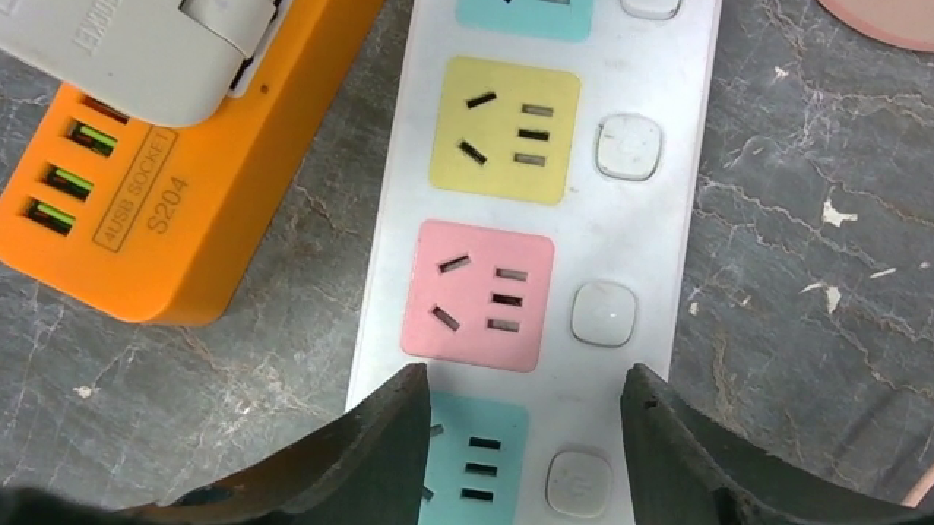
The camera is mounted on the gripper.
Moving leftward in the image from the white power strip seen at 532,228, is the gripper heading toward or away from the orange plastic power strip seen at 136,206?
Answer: Toward
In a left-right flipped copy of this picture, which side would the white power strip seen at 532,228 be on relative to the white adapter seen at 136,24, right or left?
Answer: Left
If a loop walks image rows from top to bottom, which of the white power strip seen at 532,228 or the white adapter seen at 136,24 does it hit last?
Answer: The white power strip
